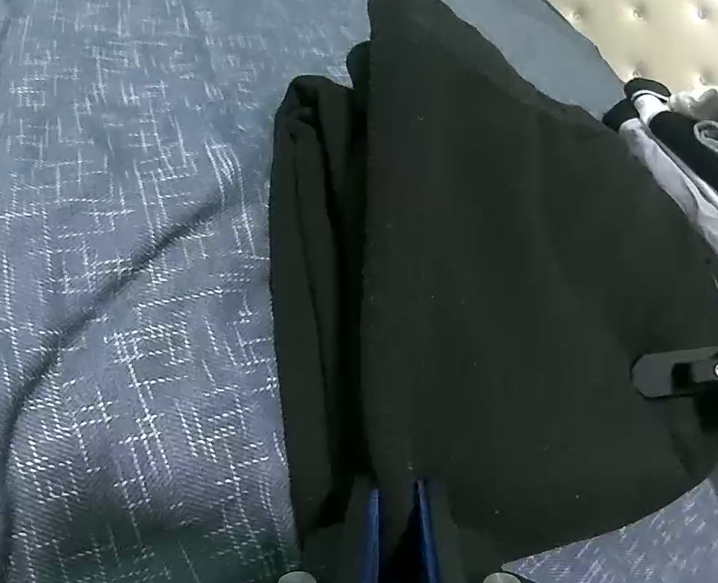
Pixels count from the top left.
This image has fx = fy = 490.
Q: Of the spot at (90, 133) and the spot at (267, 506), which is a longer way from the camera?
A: The spot at (90, 133).
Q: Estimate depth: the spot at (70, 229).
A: Approximately 14.8 cm.
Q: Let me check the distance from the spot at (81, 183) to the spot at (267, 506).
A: Approximately 12.9 cm.
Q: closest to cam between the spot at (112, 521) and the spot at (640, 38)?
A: The spot at (112, 521).
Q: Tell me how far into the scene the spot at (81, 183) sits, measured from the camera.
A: Approximately 15.7 cm.
